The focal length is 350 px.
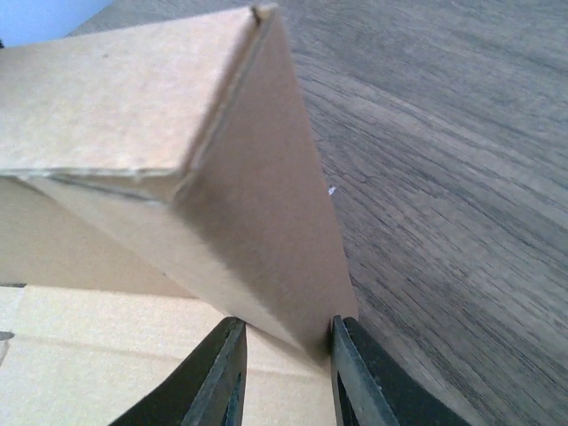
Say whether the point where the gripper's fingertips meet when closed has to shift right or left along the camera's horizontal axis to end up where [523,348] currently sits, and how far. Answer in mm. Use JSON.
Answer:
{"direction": "right", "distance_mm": 89}

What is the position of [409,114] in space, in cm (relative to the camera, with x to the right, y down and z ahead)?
(7.6, -5.9, 20.7)

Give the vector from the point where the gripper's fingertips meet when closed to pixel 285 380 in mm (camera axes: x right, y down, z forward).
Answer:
(0, 36, 49)

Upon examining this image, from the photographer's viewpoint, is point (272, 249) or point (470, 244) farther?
point (470, 244)

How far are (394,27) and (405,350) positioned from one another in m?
0.228

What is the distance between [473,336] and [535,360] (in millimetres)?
21

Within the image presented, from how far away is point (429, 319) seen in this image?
14.5 centimetres

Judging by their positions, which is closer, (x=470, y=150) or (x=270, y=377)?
(x=270, y=377)

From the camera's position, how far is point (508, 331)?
0.134 m

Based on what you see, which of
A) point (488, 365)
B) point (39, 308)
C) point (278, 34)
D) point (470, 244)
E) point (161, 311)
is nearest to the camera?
point (278, 34)

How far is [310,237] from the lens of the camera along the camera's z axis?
0.072 m

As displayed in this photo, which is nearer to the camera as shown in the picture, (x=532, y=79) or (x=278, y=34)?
(x=278, y=34)

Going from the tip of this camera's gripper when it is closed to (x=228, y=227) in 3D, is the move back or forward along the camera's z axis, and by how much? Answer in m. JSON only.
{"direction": "back", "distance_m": 0.049}

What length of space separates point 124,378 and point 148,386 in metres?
0.015

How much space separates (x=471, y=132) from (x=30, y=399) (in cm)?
27.0

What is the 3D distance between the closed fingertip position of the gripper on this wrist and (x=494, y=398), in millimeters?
88

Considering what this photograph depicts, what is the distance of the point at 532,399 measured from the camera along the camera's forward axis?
0.121 m

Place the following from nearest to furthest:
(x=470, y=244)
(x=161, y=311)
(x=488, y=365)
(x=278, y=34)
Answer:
(x=278, y=34) → (x=488, y=365) → (x=470, y=244) → (x=161, y=311)

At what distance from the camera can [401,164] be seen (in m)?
0.191

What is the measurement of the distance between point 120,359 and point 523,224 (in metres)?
0.200

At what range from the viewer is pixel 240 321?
0.298 feet

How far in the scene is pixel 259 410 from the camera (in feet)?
0.464

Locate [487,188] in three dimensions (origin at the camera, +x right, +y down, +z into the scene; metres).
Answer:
(0.100, -0.012, 0.167)

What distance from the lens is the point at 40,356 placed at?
0.609 ft

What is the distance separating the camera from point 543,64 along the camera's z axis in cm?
19.5

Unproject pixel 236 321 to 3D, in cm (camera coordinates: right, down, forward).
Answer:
(-1.2, 2.8, 9.0)

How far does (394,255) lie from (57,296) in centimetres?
18.8
